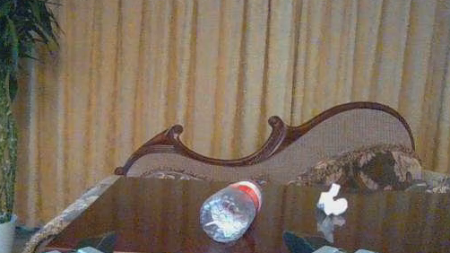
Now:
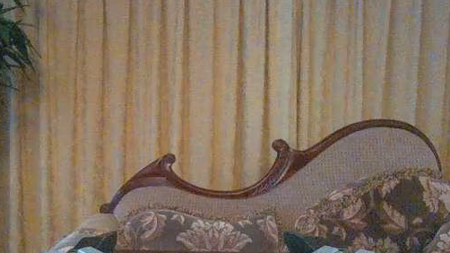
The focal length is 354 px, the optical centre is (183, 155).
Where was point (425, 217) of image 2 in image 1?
[394, 185]
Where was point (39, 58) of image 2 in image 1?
[62, 35]
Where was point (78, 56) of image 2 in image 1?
[95, 33]
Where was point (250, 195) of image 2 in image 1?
[247, 163]
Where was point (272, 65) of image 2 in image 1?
[272, 49]
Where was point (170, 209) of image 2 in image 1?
[177, 172]
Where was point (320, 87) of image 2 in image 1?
[314, 71]
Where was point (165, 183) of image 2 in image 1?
[172, 150]
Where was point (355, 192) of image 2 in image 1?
[337, 162]
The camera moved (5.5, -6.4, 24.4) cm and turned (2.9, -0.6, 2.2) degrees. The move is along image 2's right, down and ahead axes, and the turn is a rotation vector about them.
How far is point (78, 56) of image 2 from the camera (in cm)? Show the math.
In image 1: (95, 33)
Lens distortion: small
Corrected for the turn = (95, 33) rotated by (-2.9, 0.6, -2.2) degrees = (96, 56)
Disparity in x = 96 - 78 = 18 px
Pixels from centre = 96 - 183 = -87 px
Depth = (focal length · move right - pixels from centre · move ahead) / disparity = (354 · 5.5 - (-87) · 24.4) / 18 = (1947 - (-2122.8)) / 18 = 4069.8 / 18 = 226.1 cm
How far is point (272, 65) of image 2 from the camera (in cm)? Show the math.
In image 1: (272, 49)
Lens distortion: small
Corrected for the turn = (272, 49) rotated by (-2.9, 0.6, -2.2) degrees = (271, 65)
Disparity in x = 271 - 272 = -1 px, too small to triangulate
Depth ≈ 221.8 cm
